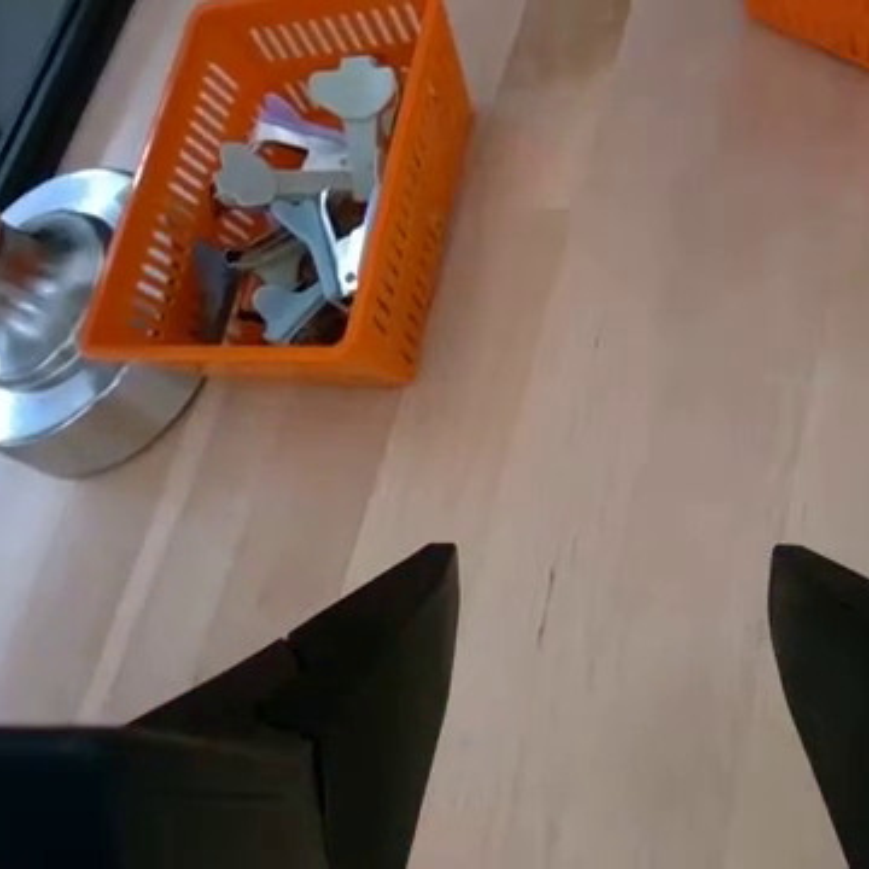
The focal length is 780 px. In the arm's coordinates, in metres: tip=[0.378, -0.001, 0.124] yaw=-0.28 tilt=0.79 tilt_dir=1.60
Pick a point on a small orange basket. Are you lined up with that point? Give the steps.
Small orange basket: pixel (254, 47)
Going straight down, the gripper lands at: (707, 676)
Gap right in the image: about -0.158 m
Gap up in the image: about 0.248 m
Image right, in the arm's axes = (cos(yaw), sin(yaw)) = (cos(-0.28), sin(-0.28)) = (0.961, -0.276)
Image up, in the arm's axes = (-sin(yaw), cos(yaw)) = (0.276, 0.961)
Move = gap right * image right + gap up * image up = -0.158 * (0.961, -0.276) + 0.248 * (0.276, 0.961) = (-0.083, 0.282) m
Goal = tip + move = (0.378, -0.001) + (-0.083, 0.282) = (0.295, 0.281) m
Length of the move = sqrt((-0.083)^2 + 0.282^2) = 0.294 m
Lined up (within 0.02 m)? 0.294 >= 0.02, so no
